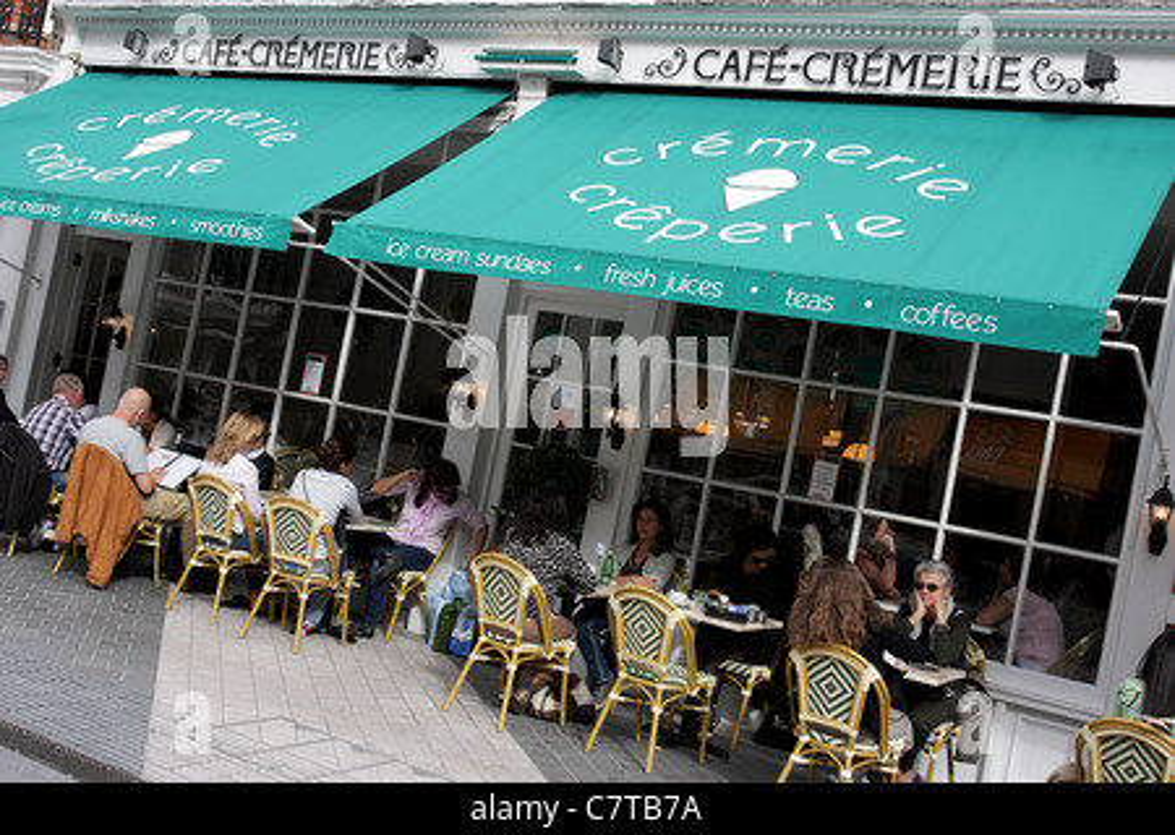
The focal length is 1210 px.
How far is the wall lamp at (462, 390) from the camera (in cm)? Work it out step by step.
Edge pixels: (465, 367), (467, 409)
Actual size ≈ 33.4 cm
Size in pixels = √((467 - 465)² + (409 - 367)²) = 42 px
Distance from the camera = focal length · actual size / size in pixels = 1210 · 33.4 / 42 = 962.2 cm
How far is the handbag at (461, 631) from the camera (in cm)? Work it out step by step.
Edge pixels: (470, 605), (457, 656)
Actual size ≈ 38.0 cm
Size in pixels = √((470 - 457)² + (656 - 605)²) = 53 px
Distance from the camera = focal length · actual size / size in pixels = 1210 · 38.0 / 53 = 867.5 cm
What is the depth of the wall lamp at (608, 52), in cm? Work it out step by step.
Edge pixels: (614, 37), (615, 72)
Actual size ≈ 26.6 cm
Size in pixels = √((615 - 614)² + (72 - 37)²) = 35 px
Distance from the camera = focal length · actual size / size in pixels = 1210 · 26.6 / 35 = 919.6 cm
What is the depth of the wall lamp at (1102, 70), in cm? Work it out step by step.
Edge pixels: (1099, 51), (1099, 90)
Actual size ≈ 23.5 cm
Size in pixels = 90 - 51 = 39 px
Distance from the camera = focal length · actual size / size in pixels = 1210 · 23.5 / 39 = 729.1 cm
